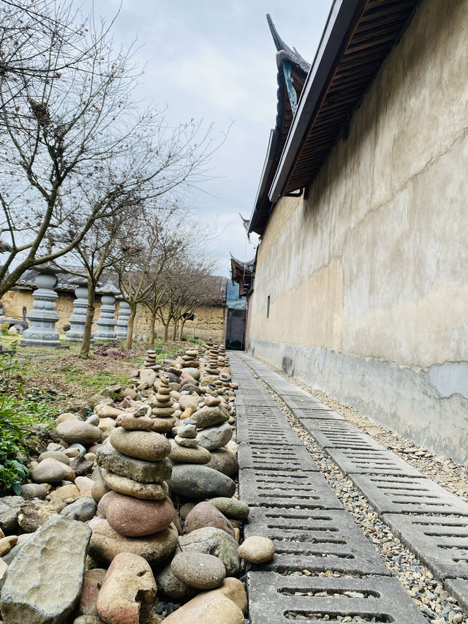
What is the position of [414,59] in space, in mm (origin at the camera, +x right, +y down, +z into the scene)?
(1657, -2319, 3654)

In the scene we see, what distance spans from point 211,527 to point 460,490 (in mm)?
1575

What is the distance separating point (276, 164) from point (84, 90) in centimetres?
700

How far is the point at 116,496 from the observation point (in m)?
1.80

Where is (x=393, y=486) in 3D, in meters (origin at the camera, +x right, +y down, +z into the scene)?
(0.96, 1.05, 2.38)

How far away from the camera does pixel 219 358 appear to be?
8633 mm

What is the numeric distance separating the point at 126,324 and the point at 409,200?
578 inches

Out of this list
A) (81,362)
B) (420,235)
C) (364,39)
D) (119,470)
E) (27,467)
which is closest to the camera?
(119,470)

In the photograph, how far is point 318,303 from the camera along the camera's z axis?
695cm

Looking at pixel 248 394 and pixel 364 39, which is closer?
pixel 364 39

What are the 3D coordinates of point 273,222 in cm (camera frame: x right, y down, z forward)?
(149, -335, 1482)

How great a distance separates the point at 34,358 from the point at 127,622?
7.03 m

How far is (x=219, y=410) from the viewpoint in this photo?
3.11m

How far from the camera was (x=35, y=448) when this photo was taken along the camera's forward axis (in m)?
2.67

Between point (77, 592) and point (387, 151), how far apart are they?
4449 mm

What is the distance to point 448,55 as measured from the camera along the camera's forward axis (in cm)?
306

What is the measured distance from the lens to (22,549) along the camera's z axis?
1.34m

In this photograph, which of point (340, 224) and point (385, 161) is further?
point (340, 224)

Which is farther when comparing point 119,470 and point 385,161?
point 385,161

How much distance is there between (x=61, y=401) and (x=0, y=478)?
229 cm

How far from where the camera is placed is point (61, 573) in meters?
1.33

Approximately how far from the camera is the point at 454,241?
287cm

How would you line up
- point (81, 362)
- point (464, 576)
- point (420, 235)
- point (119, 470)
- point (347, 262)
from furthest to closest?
point (81, 362) > point (347, 262) > point (420, 235) > point (119, 470) > point (464, 576)
